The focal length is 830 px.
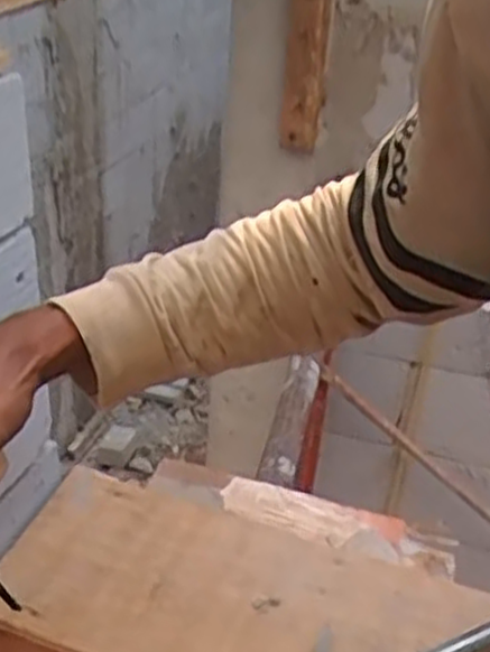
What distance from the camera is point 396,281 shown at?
0.469 meters

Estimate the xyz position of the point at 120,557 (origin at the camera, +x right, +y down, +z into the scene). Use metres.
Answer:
(-0.102, 0.191, 0.660)

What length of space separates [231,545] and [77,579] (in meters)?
0.131

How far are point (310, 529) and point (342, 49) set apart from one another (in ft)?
2.795

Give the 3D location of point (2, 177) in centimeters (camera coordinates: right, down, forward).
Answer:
(-16.3, -9.8, 56.7)

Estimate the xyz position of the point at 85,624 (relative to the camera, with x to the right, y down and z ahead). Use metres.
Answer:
(-0.120, 0.227, 0.599)

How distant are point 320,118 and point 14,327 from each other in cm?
105.3

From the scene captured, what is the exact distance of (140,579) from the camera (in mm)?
642

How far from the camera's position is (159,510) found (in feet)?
2.333

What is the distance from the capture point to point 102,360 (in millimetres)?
466

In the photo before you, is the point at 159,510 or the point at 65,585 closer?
the point at 65,585

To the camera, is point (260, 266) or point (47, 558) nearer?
point (260, 266)

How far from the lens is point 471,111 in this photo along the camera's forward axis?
382 millimetres

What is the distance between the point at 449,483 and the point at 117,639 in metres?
1.183

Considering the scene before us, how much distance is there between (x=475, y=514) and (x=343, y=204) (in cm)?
131.8

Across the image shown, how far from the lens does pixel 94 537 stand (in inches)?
26.70

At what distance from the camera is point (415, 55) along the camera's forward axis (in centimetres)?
140.0

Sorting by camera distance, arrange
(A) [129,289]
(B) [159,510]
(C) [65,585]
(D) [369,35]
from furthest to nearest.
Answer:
1. (D) [369,35]
2. (B) [159,510]
3. (C) [65,585]
4. (A) [129,289]

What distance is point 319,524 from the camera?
81.5cm

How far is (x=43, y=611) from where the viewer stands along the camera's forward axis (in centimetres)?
60.5

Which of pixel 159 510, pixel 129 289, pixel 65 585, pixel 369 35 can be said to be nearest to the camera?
pixel 129 289

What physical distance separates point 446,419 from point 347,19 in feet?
2.422

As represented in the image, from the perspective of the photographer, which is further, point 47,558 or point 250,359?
point 47,558
